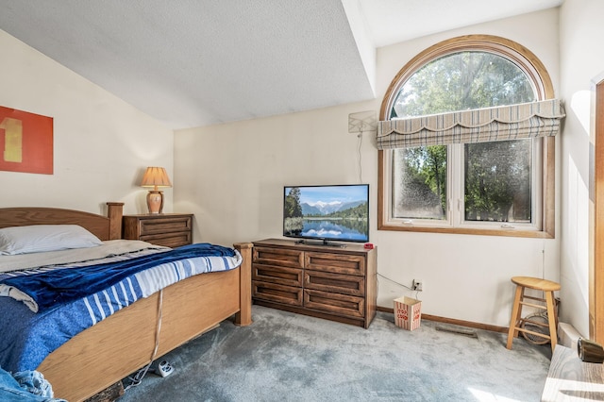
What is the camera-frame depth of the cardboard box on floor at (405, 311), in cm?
254.3
